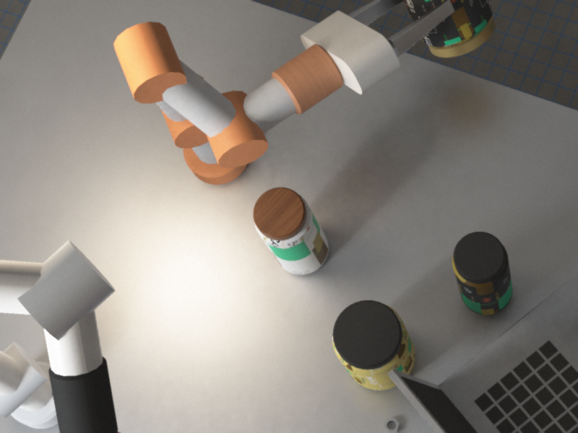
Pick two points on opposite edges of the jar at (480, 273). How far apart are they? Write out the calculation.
Physical size ≈ 5.8 cm
Opposite edges: (456, 280), (508, 266)
Apparent size = √((508 - 456)² + (280 - 266)²) = 54 px
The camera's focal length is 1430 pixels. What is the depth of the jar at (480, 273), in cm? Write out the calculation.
Distance = focal length × physical size / apparent size = 1430 × 5.8 / 54 = 153.6 cm
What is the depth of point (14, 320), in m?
1.772
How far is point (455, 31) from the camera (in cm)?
159.9
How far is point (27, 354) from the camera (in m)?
1.647
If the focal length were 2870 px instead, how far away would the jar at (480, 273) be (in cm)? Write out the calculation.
Distance = focal length × physical size / apparent size = 2870 × 5.8 / 54 = 308.3 cm
